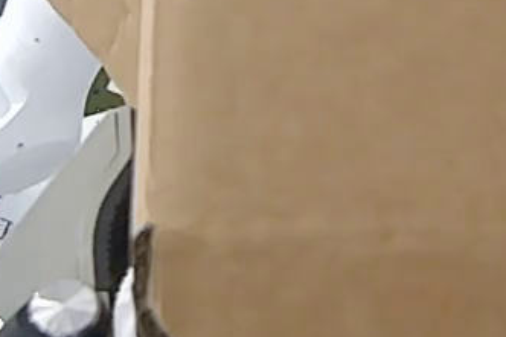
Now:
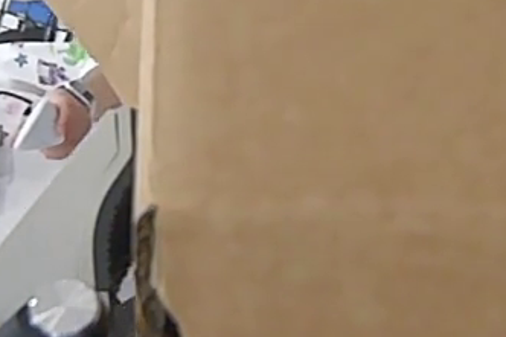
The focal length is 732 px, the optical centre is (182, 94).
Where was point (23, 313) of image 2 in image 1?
on the gripper
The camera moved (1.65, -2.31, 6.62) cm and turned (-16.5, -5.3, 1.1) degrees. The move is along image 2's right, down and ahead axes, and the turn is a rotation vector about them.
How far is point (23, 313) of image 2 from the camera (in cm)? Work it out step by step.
In image 1: it moves with the camera, so can't triangulate
Depth by eye: about 8.3 cm
